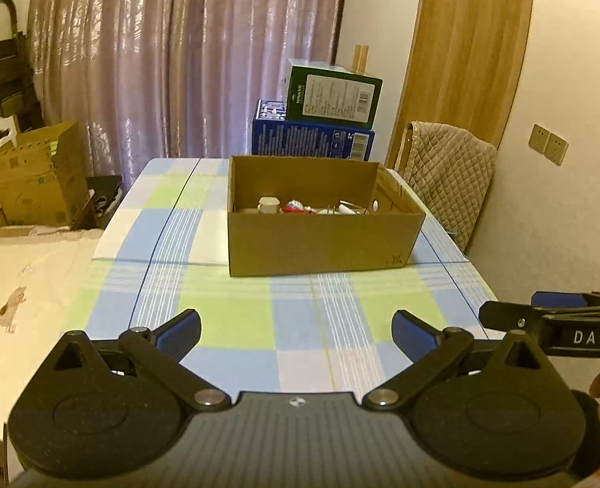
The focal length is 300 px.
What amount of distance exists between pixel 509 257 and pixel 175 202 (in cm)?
114.9

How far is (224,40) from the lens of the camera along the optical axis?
1236 mm

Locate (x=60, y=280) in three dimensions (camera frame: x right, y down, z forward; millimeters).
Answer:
(-764, 118, 709)

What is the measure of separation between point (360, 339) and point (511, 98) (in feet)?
3.534

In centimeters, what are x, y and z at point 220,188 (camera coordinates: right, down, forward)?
(-19.7, -13.9, 71.3)

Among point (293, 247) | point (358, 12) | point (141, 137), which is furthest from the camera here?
point (141, 137)

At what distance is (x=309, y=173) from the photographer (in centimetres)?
62.2

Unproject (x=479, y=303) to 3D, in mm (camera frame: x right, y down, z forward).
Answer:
(355, 118, 499)

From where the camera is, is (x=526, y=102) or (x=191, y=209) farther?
(x=526, y=102)

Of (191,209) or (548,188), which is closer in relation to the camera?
(191,209)

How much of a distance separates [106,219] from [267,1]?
142.1 cm

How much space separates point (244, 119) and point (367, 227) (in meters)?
1.317

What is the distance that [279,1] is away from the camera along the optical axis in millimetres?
1127

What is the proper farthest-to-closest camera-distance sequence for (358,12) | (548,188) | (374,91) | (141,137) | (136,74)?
(141,137)
(136,74)
(358,12)
(548,188)
(374,91)

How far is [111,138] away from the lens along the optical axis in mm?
1426

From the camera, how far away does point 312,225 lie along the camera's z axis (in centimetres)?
44.8

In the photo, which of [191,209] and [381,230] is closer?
[381,230]

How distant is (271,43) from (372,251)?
1.327 metres

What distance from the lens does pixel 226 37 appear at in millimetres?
1224

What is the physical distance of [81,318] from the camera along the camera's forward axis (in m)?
0.360

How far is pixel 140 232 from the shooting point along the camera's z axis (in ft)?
1.776

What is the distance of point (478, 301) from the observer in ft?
1.657

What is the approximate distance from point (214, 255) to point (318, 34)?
1.398m
